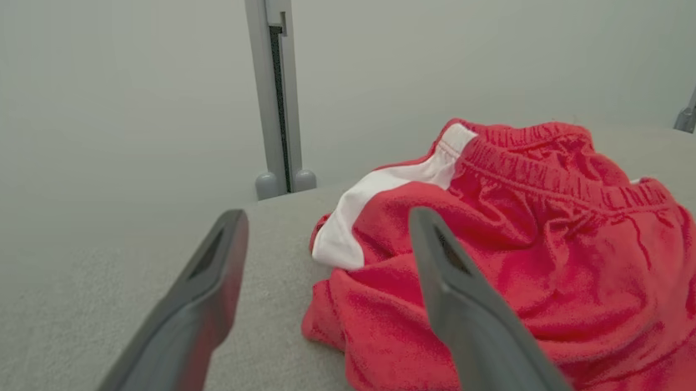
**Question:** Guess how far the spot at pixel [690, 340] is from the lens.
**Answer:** Approximately 19.4 cm

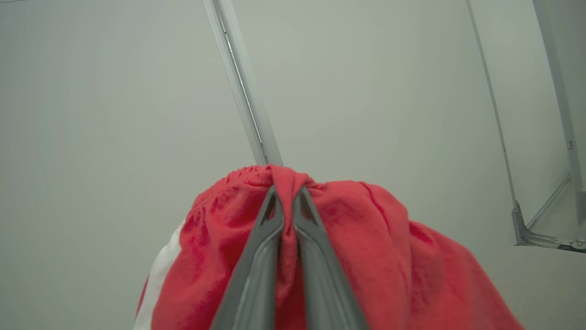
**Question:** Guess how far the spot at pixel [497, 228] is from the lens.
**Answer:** Approximately 98.8 cm

